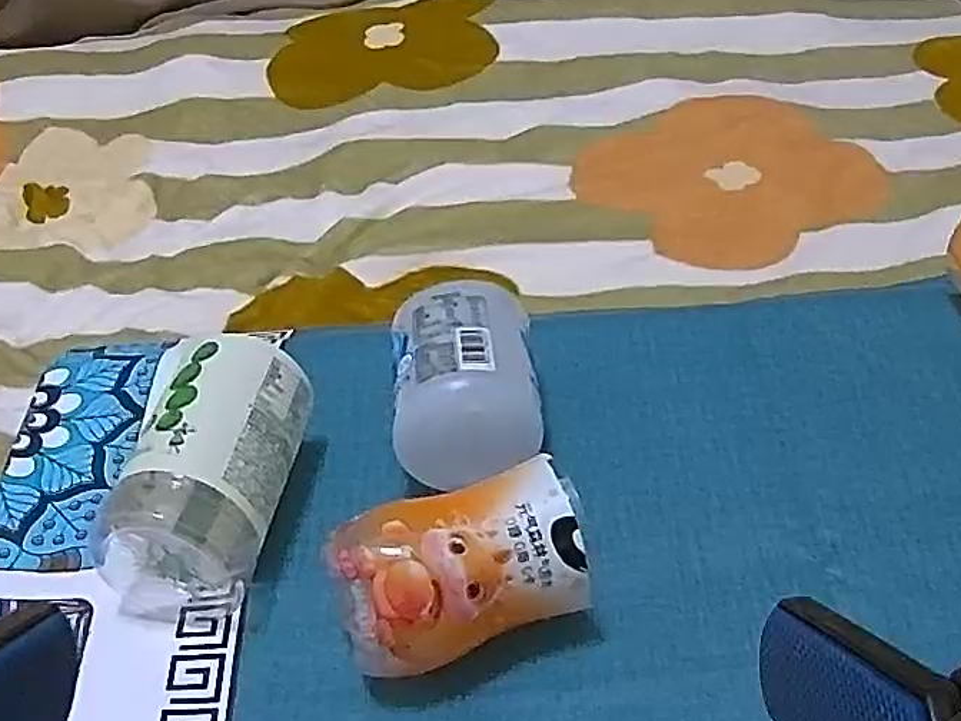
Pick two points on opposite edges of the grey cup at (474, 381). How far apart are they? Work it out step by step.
True span ≈ 5.7 cm
Edges: (395, 396), (535, 371)
Span in the image = √((535 - 395)² + (396 - 371)²) = 142 px
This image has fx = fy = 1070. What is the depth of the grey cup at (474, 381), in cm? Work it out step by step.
Distance from the camera = focal length × true span / span in the image = 1070 × 5.7 / 142 = 43.0 cm
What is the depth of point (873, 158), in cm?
94.2
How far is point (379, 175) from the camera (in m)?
1.01
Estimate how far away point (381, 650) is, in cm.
34.9
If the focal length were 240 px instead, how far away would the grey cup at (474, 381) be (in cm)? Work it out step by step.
Distance from the camera = focal length × true span / span in the image = 240 × 5.7 / 142 = 9.6 cm
